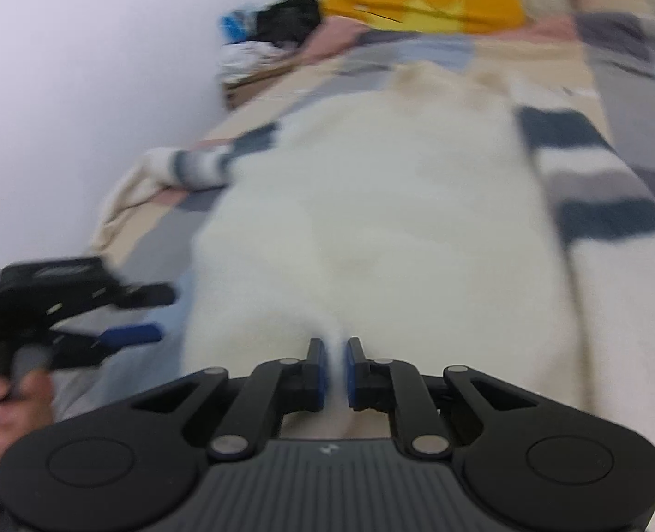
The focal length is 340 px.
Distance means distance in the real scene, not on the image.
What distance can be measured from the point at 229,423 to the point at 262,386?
1.9cm

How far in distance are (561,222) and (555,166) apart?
0.057m

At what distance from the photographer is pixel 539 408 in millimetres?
61

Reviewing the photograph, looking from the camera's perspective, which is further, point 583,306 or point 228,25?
point 228,25

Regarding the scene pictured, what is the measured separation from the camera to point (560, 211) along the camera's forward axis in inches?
7.33

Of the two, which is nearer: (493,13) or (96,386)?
(96,386)

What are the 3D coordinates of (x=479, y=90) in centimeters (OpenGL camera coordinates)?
(21.1, 24.6, -40.4)

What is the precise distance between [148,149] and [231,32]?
63.5cm

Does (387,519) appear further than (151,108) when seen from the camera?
No

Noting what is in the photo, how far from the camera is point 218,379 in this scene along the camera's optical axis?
8.5cm

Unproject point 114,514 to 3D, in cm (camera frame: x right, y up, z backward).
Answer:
(-3.2, -3.7, -3.4)

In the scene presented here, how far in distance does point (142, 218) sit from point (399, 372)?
1.926 feet

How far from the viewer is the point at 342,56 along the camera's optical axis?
0.793m

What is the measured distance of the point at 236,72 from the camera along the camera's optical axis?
3.800ft

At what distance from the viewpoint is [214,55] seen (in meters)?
1.225

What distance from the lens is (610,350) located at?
115mm

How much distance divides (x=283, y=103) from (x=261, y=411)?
0.764 metres

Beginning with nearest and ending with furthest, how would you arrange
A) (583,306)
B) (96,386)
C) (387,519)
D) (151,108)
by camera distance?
1. (387,519)
2. (583,306)
3. (96,386)
4. (151,108)

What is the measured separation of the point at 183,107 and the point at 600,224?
1.424 meters

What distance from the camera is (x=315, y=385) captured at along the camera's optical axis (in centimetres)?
9.6

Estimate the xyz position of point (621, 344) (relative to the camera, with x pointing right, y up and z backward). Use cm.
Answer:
(13.6, -3.7, -11.3)

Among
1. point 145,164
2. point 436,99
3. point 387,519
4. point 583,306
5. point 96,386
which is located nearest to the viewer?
point 387,519

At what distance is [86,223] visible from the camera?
1.025 m
